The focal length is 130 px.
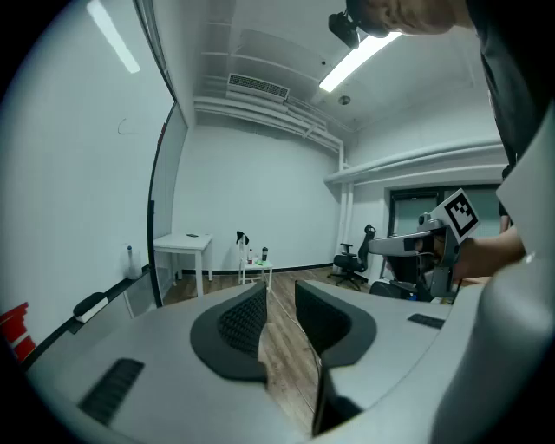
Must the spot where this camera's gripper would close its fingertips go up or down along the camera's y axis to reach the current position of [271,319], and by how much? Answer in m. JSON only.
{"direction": "down", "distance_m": 1.012}

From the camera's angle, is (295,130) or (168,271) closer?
(168,271)

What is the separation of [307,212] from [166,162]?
8.158 ft

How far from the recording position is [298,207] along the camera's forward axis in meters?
2.612

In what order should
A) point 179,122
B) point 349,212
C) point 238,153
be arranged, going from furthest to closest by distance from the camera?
point 349,212, point 238,153, point 179,122

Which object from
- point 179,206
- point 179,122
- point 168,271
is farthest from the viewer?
point 179,206

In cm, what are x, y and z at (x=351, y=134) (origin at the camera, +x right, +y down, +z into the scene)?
(167.6, -199.1, 252.3)

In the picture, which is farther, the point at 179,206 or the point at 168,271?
the point at 179,206

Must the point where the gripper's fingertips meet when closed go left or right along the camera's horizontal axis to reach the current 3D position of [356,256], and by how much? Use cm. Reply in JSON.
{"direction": "right", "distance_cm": 131.1}

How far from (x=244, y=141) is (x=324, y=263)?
3101 millimetres

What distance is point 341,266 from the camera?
6.979ft

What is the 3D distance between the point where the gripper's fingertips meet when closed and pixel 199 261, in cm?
138.1

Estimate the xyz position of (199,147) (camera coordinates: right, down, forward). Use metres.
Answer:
(-1.357, -1.224, 1.859)

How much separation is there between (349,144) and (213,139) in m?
2.872

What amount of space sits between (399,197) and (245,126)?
321.6 centimetres

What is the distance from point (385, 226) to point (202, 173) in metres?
3.342

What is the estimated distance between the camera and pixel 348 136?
2620 millimetres

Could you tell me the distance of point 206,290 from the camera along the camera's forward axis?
1.570 metres

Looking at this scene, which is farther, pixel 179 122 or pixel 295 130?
pixel 295 130

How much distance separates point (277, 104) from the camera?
1676mm

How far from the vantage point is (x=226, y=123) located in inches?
78.99

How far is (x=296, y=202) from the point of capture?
8.479ft

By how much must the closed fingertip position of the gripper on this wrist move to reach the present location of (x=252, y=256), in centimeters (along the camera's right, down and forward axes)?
(-36.8, 43.2, 157.8)

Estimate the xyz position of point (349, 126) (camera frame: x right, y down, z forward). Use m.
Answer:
(1.595, -2.139, 2.401)

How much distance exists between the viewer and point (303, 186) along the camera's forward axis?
263.2cm

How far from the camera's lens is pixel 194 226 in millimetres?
1889

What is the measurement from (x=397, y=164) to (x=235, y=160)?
8.515 feet
